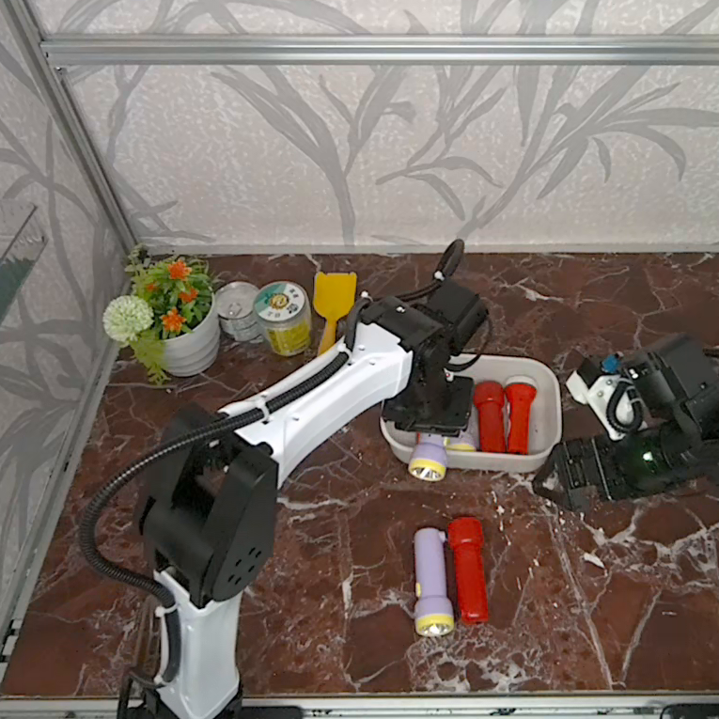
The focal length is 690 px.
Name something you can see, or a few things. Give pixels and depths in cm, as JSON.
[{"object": "potted orange flower plant", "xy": [169, 318], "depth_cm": 96.9}]
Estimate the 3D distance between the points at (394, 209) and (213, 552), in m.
0.803
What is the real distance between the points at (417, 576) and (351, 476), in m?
0.172
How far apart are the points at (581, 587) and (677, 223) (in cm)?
68.2
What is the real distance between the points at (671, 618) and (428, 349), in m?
0.491
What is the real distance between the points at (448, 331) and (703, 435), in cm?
26.4
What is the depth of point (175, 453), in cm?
47.2
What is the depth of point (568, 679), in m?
0.799
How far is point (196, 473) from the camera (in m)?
0.554
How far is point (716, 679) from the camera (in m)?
0.804
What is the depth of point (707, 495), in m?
0.943
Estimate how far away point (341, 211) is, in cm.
121.4
